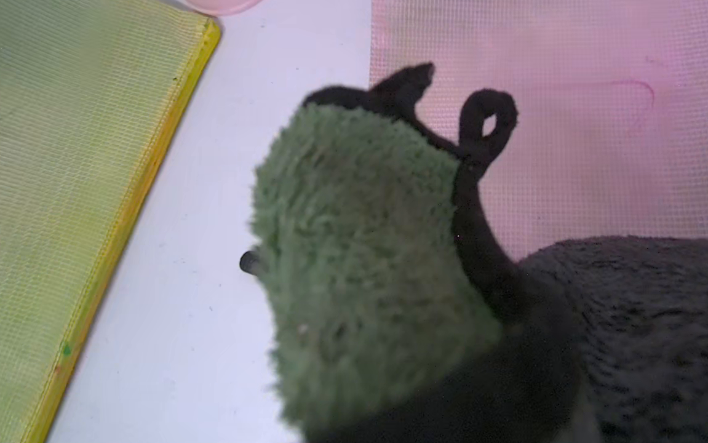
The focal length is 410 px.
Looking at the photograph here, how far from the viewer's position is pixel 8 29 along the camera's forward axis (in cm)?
37.2

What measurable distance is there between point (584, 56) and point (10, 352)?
396 mm

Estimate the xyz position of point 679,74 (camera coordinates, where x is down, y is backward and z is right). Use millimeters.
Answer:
(-83, -215, 197)

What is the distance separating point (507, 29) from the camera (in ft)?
0.839

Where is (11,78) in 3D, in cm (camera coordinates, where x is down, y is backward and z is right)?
(-10.2, -36.2, -25.1)

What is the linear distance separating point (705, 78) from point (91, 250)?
398 mm

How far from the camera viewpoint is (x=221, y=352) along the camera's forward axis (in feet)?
0.872

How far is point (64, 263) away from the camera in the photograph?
0.310m

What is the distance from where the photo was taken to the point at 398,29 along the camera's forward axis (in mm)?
281

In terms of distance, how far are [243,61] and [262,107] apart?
41 millimetres

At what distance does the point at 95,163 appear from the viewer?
32.4 cm

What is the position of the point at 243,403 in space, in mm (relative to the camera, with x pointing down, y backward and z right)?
(95, -254, -59)

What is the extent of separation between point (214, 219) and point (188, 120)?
75 millimetres

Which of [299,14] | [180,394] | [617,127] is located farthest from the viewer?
[299,14]

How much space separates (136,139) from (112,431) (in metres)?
0.172

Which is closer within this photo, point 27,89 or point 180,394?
point 180,394

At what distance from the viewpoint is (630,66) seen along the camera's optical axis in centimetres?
22.5

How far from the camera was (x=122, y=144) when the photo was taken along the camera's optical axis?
1.057ft

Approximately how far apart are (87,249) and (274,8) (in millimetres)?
199

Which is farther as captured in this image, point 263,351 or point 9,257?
point 9,257

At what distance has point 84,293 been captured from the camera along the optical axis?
0.299 metres

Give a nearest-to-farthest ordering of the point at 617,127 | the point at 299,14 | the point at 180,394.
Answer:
1. the point at 617,127
2. the point at 180,394
3. the point at 299,14

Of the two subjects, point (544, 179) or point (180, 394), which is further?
point (180, 394)
